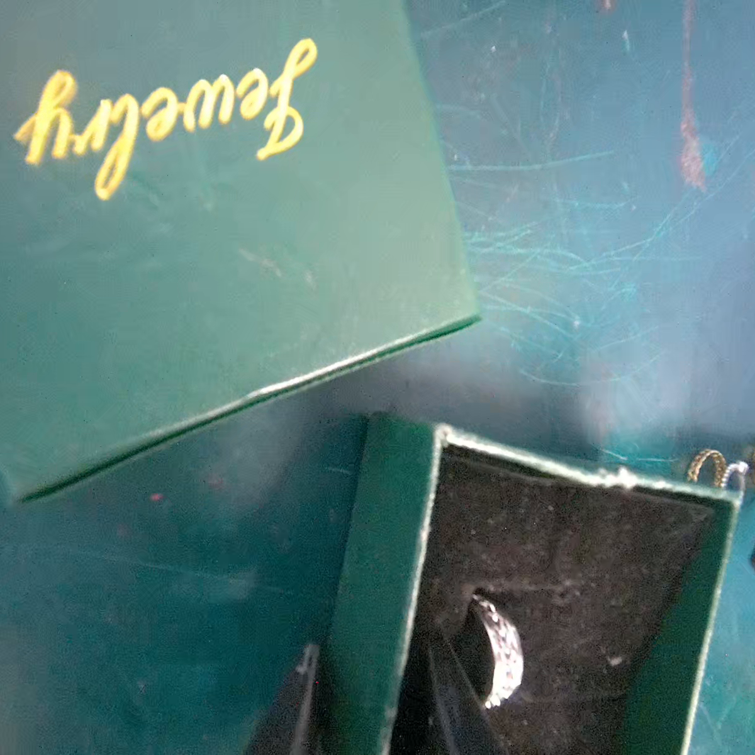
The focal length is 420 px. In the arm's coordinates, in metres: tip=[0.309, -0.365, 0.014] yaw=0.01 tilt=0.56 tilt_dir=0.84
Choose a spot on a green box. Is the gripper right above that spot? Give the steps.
Green box: at (402, 454)
Spot straight below the gripper: (373, 639)
Offset right in the image ≈ -0.001 m
Offset up in the image ≈ 0.042 m
Image right, in the arm's axes = (cos(yaw), sin(yaw)) = (cos(0.01), sin(0.01)) = (1.000, 0.010)
Image up, in the arm's axes = (-sin(yaw), cos(yaw)) = (-0.010, 1.000)
Move = offset right × image right + offset up × image up = -0.001 × (1.000, 0.010) + 0.042 × (-0.010, 1.000) = (-0.001, 0.042) m
Goal = tip + move = (0.309, -0.365) + (-0.001, 0.042) = (0.308, -0.323) m
Length of the move = √((-0.001)² + 0.042²) = 0.042 m
Lined up (within 0.02 m)? 0.042 ≥ 0.02, so no
